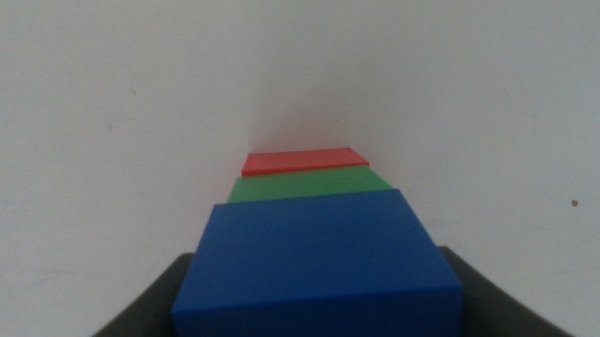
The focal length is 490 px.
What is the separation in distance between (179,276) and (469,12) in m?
0.192

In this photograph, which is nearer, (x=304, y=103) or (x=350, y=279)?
(x=350, y=279)

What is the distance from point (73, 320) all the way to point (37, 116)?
0.101 m

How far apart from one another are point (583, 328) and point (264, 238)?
8.53 inches

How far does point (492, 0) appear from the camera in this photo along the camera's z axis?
23.2 centimetres

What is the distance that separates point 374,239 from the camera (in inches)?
4.60

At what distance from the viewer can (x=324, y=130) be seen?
23.8 centimetres

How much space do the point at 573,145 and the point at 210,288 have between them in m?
0.213

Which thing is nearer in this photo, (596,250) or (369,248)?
(369,248)

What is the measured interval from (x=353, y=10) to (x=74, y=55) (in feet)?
0.431

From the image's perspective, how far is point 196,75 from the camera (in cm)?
23.3

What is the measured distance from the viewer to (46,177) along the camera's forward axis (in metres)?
0.238

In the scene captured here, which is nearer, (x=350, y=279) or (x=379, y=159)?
(x=350, y=279)

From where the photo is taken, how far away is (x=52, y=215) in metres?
0.241

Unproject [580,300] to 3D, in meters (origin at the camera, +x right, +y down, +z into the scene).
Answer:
(0.146, 0.068, 0.253)

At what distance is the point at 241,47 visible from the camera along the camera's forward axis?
0.760 ft

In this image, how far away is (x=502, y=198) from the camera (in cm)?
24.5

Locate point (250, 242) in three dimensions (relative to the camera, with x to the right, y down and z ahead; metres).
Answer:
(-0.012, 0.018, 0.119)

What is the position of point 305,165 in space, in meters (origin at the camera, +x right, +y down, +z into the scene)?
(0.003, -0.001, 0.213)

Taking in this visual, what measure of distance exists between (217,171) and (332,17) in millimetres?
91

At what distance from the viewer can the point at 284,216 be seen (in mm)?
134
